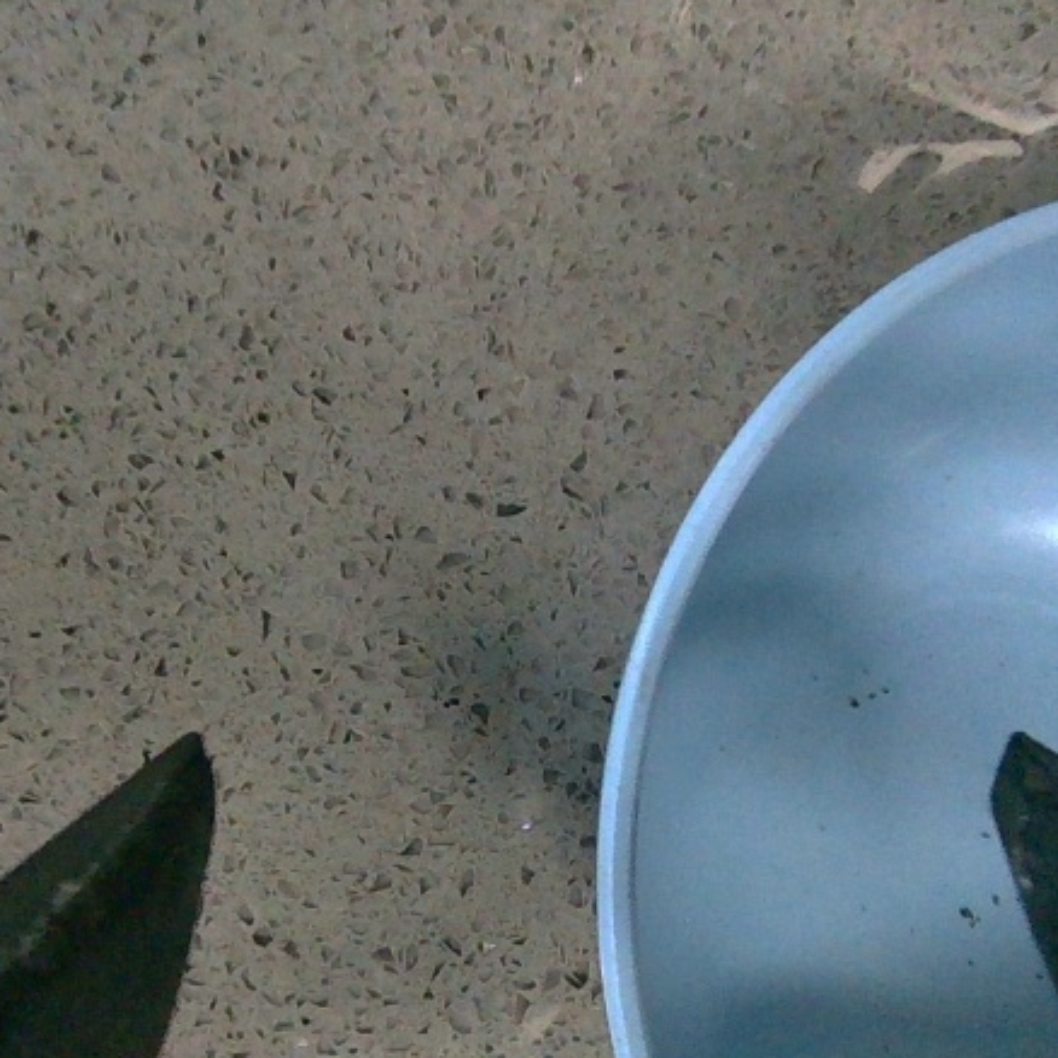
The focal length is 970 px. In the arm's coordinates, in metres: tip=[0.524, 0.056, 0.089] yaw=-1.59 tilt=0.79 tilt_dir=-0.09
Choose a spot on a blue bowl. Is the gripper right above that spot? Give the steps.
Blue bowl: at (991, 525)
Spot straight below the gripper: (588, 768)
Error right in the image: about 0.063 m
Error up in the image: about 0.037 m
Image right, in the arm's axes = (cos(yaw), sin(yaw)) = (cos(-1.59), sin(-1.59)) = (-0.019, -1.000)
Image up, in the arm's axes = (-sin(yaw), cos(yaw)) = (1.000, -0.019)
Move = error right * image right + error up * image up = 0.063 * (-0.019, -1.000) + 0.037 * (1.000, -0.019) = (0.036, -0.064) m
Target = tip + move = (0.524, 0.056) + (0.036, -0.064) = (0.560, -0.008) m
Length of the move = sqrt(0.036^2 + (-0.064)^2) = 0.073 m
Lined up (within 0.02 m)? 0.073 >= 0.02, so no
